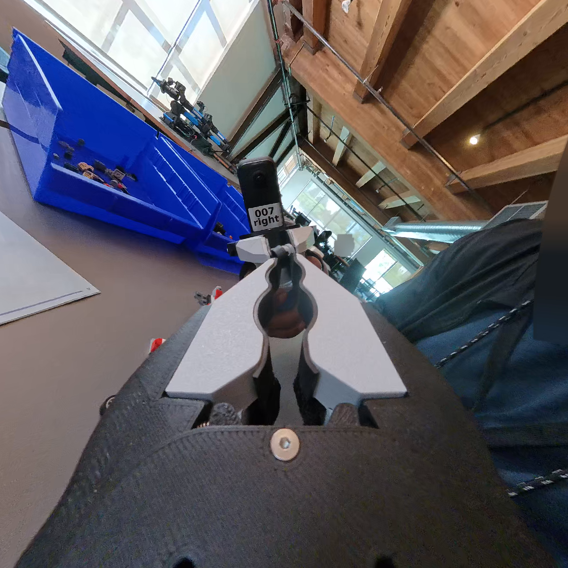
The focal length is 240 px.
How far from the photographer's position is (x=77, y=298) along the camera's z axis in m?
0.205

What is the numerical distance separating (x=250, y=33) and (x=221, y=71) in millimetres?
703

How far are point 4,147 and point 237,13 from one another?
462.4cm

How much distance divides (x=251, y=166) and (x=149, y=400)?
25.8 cm

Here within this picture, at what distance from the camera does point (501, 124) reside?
9.866ft

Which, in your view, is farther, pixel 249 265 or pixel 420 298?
pixel 420 298

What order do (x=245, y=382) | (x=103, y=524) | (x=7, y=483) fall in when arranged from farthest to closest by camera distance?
(x=7, y=483) → (x=245, y=382) → (x=103, y=524)

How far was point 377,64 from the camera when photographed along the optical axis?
336.0 centimetres

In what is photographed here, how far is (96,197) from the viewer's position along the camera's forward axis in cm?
27.4

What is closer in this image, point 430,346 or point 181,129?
point 430,346

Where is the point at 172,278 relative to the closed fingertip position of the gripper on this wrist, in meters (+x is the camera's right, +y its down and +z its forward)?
(-0.153, 0.009, 0.173)

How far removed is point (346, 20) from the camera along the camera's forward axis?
3535 millimetres

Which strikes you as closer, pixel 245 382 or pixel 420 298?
pixel 245 382

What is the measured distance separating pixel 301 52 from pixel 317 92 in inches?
29.13

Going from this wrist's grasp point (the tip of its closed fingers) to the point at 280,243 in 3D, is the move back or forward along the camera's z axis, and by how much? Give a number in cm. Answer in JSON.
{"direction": "forward", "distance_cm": 10.3}

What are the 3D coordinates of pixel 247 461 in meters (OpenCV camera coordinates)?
(-0.007, 0.036, 0.048)

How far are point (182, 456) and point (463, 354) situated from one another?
0.307 meters

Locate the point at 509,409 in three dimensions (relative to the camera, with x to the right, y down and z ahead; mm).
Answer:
(202, 113, 213)

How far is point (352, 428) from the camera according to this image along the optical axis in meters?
0.053

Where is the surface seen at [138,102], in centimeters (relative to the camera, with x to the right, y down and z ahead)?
(-105.3, -130.9, 171.9)

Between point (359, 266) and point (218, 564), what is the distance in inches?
121.62

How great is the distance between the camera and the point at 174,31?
279.7 centimetres

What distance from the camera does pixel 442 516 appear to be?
0.041 m

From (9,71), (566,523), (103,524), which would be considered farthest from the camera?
(9,71)

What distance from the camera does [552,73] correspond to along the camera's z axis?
7.303ft

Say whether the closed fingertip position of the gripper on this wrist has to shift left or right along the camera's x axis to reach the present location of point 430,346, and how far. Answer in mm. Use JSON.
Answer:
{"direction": "right", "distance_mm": 184}

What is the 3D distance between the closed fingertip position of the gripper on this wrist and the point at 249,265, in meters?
0.109
